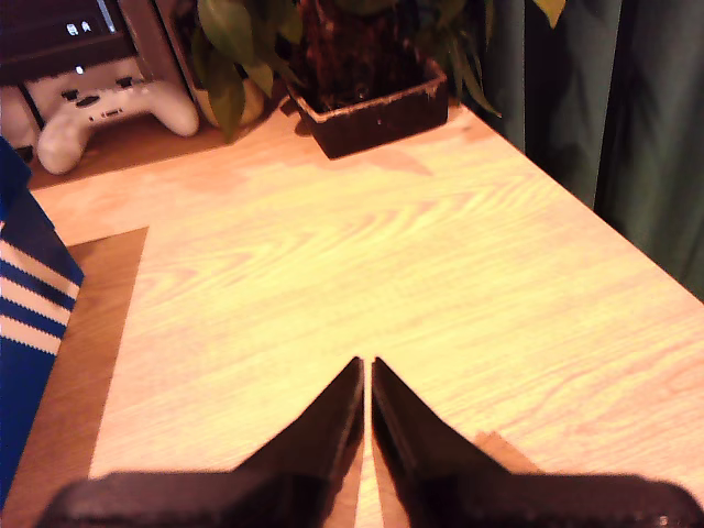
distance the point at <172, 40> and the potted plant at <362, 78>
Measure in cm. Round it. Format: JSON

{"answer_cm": 20}

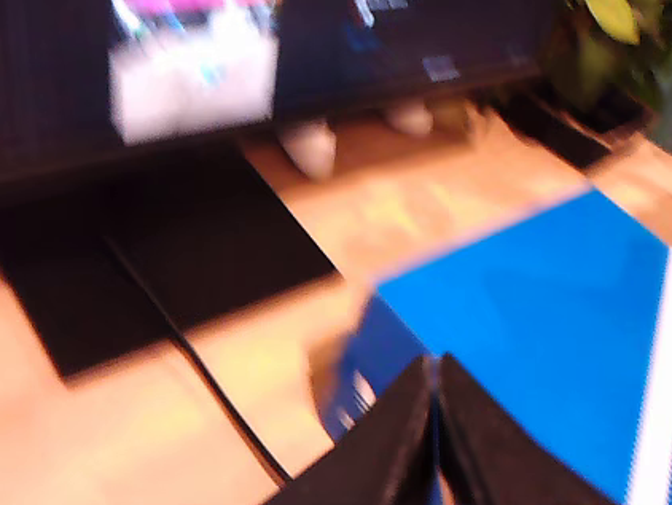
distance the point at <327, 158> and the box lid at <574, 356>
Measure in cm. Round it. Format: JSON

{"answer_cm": 29}

